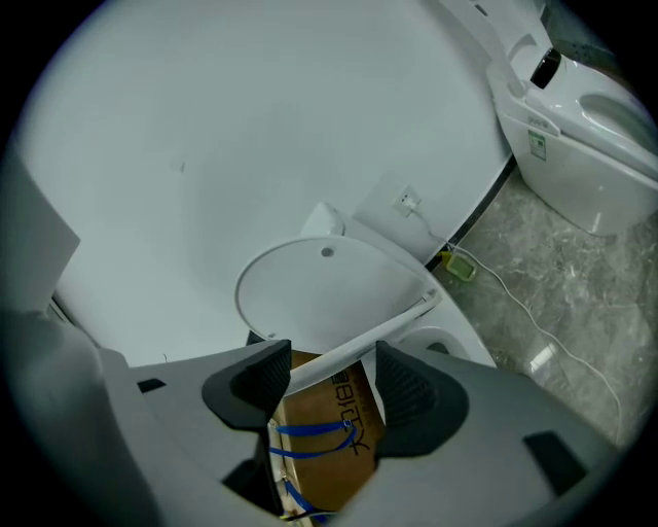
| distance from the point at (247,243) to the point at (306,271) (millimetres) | 294 |
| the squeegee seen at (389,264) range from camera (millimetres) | not in frame |
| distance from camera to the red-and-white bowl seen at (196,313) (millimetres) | no red-and-white bowl visible |
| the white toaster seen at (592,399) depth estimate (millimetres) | no white toaster visible |
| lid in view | true |
